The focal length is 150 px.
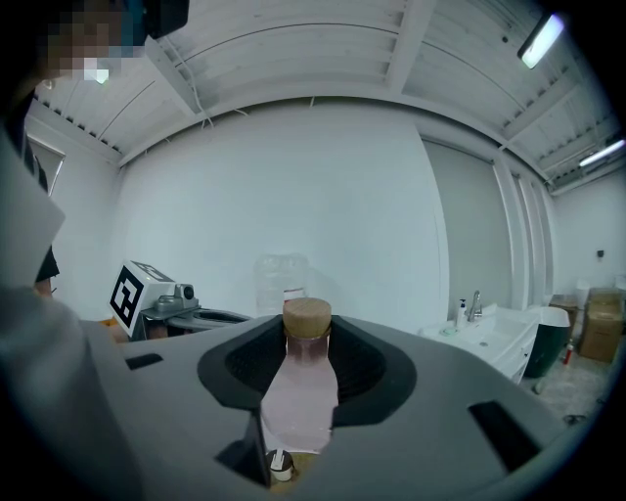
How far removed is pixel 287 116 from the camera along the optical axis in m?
1.04

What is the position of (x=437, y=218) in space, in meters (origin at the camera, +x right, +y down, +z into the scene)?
(0.926, -0.203, 0.874)

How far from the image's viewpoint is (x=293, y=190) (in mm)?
951

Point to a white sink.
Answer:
[499, 338]

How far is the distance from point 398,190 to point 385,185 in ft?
0.33

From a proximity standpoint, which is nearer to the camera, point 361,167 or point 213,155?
point 361,167

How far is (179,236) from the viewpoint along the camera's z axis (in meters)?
0.97

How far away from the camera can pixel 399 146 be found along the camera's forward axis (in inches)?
37.51

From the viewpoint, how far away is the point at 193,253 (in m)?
0.95

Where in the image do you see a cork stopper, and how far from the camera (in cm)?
(308, 318), 9.0 cm

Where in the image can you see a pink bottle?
(301, 396)

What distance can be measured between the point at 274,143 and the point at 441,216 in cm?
140.5

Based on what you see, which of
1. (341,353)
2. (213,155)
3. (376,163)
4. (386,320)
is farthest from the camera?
(213,155)

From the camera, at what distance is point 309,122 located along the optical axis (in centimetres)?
101.6

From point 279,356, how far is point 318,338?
0.04 meters

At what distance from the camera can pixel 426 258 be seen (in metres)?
0.85

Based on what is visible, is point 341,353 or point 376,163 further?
point 376,163

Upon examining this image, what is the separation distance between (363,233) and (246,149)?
3.678ft

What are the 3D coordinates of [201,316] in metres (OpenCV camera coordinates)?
(-0.141, 0.090, 0.152)

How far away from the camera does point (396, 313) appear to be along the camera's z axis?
825 mm
